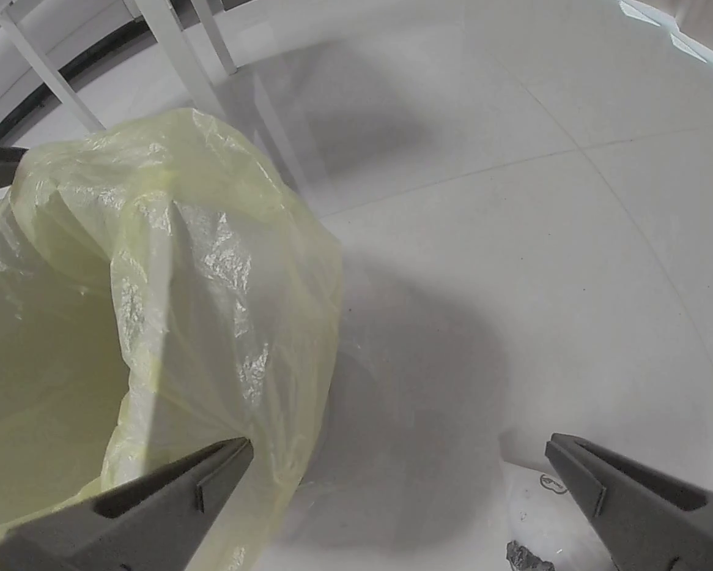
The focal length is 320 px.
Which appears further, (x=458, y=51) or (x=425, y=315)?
(x=458, y=51)

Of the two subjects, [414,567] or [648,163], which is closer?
[414,567]

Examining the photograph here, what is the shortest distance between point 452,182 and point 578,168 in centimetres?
17.7

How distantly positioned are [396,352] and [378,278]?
0.081 m

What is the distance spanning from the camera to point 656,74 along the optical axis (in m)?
0.406

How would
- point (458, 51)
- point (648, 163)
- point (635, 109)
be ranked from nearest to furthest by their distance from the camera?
point (648, 163), point (635, 109), point (458, 51)

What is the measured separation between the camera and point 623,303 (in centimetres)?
26.5

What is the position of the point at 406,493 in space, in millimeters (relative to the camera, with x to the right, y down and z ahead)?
(40, 182, 245)

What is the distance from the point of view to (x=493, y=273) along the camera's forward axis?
31.0cm

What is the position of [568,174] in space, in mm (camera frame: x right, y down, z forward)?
(270, -146, 341)

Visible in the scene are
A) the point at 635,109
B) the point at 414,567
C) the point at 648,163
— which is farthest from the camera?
the point at 635,109

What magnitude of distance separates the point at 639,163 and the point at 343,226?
1.413 feet

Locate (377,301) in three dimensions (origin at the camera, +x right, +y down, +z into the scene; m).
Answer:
(0.021, 0.016, 0.323)

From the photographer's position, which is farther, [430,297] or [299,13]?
[299,13]

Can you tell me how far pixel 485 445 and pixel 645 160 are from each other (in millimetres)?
453

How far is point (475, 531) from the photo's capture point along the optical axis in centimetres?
21.8

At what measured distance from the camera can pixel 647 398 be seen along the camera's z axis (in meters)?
0.223

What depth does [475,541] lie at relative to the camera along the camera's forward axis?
21.4cm

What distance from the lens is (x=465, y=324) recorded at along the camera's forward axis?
29.5 centimetres

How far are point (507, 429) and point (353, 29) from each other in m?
0.792

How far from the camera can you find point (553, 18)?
528 millimetres

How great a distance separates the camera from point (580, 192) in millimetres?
327

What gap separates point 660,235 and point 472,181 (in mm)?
254
